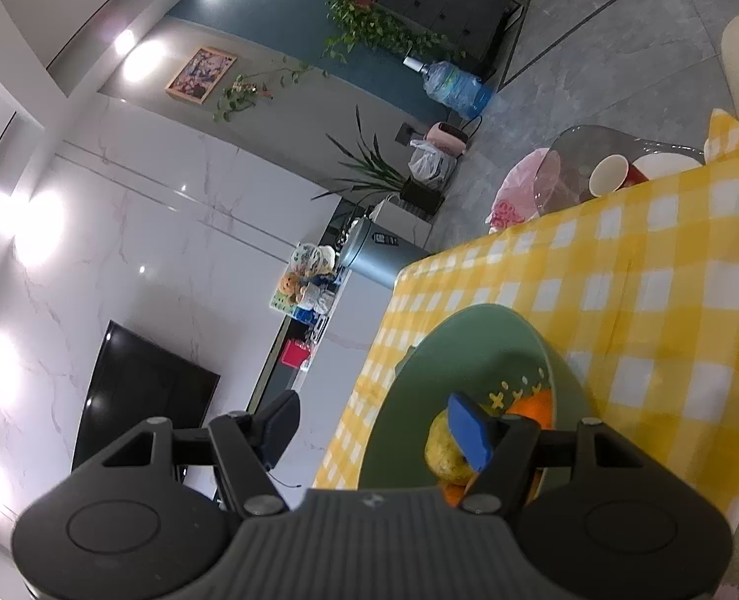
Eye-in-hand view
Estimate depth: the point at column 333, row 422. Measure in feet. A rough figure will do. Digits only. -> 6
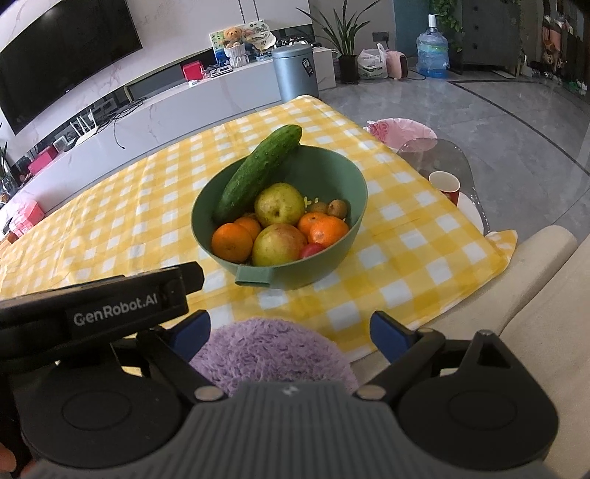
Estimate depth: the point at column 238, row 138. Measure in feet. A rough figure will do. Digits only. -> 2
